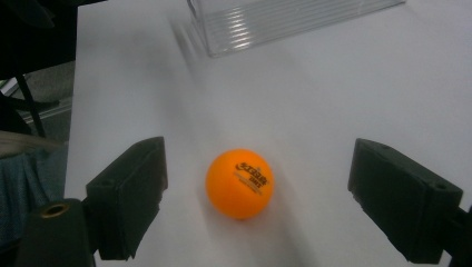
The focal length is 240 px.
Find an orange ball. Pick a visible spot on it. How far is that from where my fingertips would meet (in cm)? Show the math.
Where the fingertips would meet: pixel (254, 152), depth ≈ 11.2 cm
Orange ball: pixel (239, 179), depth ≈ 12.2 cm
Forward = object depth - fingertip depth = 12.2 - 11.2 = 1.0 cm
Right of the fingertips ≈ -0.7 cm
Down from the fingertips ≈ 1.5 cm
Total distance = √(forward² + right² + down²) = √(1.0² + (-0.7)² + 1.5²) = 1.9 cm
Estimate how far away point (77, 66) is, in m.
0.269
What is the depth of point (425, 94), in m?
0.202
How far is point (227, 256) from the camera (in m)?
0.140
